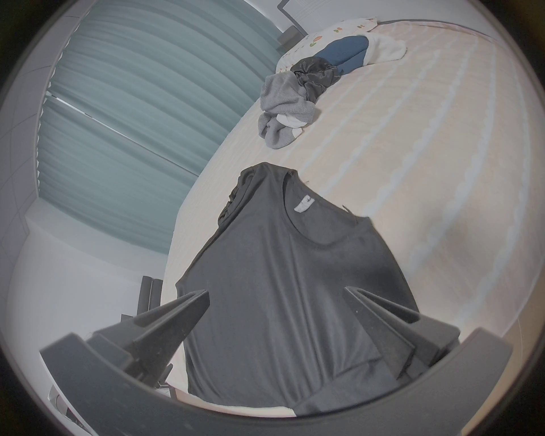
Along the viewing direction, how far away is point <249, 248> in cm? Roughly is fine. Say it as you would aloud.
Twenty-nine centimetres.
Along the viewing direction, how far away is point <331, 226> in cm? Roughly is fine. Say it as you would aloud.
Nineteen centimetres.
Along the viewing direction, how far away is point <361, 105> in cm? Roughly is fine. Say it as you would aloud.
Twenty-two centimetres.
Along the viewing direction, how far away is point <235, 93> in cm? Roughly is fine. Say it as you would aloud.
One hundred eleven centimetres.
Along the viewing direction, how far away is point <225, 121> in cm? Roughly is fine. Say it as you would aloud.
One hundred twenty-six centimetres.
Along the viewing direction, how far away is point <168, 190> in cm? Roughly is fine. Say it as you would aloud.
One hundred fifty-five centimetres.
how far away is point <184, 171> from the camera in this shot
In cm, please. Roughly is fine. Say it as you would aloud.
One hundred forty-six centimetres.
